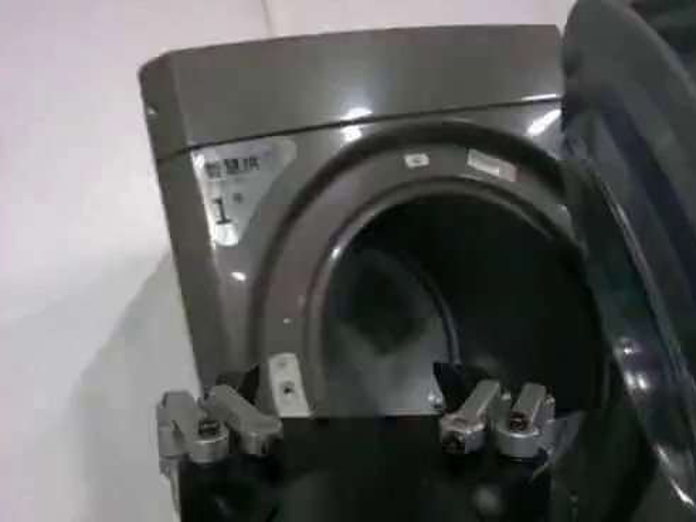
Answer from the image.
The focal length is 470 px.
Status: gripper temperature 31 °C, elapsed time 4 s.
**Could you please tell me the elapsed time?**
The elapsed time is 4 s.

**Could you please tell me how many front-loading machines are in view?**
Just one.

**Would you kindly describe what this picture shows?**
A gripper with silver and black parts is in front of a dark grey front-loading washer or dryer with its round door open, against a pale background.

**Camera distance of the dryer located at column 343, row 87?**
Depth: 658 millimetres.

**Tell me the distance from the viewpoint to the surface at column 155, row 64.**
It's about 615 millimetres away.

